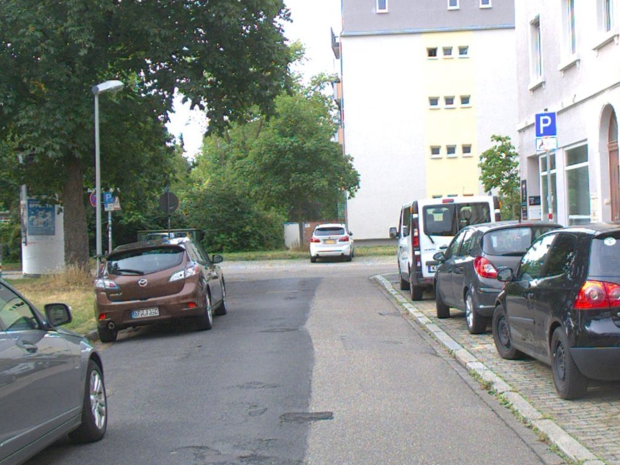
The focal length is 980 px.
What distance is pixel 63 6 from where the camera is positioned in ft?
77.5

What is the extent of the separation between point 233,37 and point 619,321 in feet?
60.0

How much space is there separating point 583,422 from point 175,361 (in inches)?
226

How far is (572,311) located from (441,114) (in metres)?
50.0

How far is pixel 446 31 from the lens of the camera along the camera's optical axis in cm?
5745

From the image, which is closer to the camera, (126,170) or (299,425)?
(299,425)

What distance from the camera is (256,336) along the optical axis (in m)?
13.9

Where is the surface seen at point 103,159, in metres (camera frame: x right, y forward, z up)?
(-5.38, 25.88, 1.82)

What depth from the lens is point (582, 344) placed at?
8137 millimetres

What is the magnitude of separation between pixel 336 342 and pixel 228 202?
43479mm

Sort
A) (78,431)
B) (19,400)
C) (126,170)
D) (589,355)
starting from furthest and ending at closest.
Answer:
(126,170) > (589,355) > (78,431) > (19,400)

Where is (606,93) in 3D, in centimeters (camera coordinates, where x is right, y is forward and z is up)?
(605, 1989, 270)

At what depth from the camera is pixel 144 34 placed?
22935 mm

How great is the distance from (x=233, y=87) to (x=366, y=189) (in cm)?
3331

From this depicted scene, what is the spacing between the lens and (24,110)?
22407mm

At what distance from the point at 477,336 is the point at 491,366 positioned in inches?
118

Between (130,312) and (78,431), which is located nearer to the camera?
(78,431)

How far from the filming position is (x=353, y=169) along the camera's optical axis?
57918 mm

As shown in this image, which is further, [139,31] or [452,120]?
[452,120]

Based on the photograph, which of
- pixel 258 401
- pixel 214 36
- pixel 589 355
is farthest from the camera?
pixel 214 36

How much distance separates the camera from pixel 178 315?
14971 millimetres

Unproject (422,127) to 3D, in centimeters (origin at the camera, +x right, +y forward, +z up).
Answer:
(658, 5758, 588)

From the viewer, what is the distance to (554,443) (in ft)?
23.0
